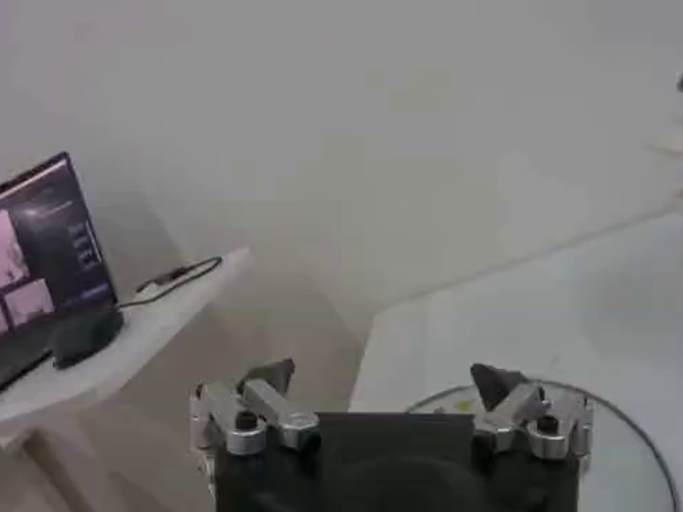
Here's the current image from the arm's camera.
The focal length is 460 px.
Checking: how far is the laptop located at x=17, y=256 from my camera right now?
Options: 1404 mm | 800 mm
800 mm
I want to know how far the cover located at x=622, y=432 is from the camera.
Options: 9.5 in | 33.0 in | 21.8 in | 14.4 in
14.4 in
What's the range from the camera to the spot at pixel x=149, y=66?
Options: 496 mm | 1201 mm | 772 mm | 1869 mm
772 mm
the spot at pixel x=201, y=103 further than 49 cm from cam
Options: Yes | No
Yes
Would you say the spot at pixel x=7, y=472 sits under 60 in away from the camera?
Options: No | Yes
Yes
